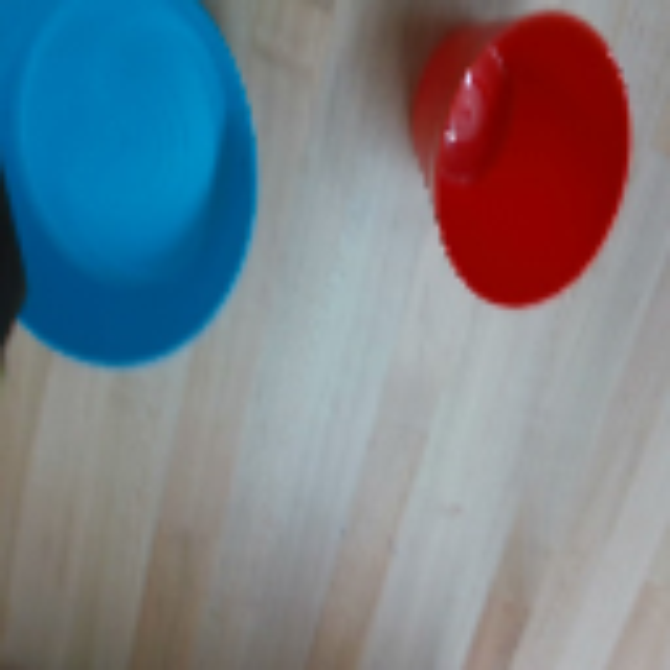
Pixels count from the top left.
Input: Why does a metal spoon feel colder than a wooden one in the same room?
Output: Metal conducts heat away from your hand faster than wood does.
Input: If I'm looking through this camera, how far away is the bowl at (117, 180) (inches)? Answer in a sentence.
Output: The distance between the camera and the bowl at (117, 180) comes out to 11.6 inches.
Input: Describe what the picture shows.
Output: A blue bowl and a red cup-like container rest on a light wood-patterned surface, with part of something dark at the left edge.
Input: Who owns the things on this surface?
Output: Can't tell from the photo.
